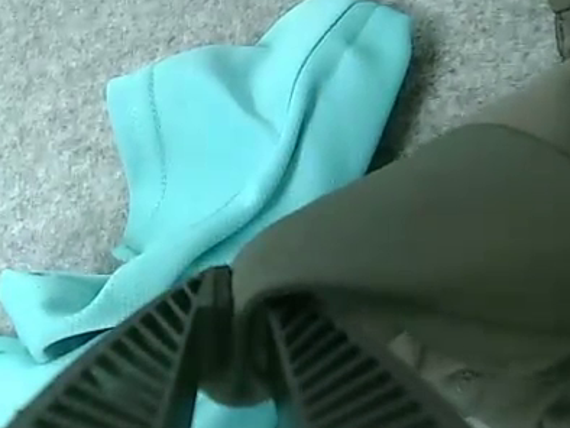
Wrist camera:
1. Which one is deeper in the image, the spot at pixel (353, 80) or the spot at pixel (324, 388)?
the spot at pixel (353, 80)
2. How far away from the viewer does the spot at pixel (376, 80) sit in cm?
around 23.0 cm
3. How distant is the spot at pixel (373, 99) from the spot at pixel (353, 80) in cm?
around 1.0 cm
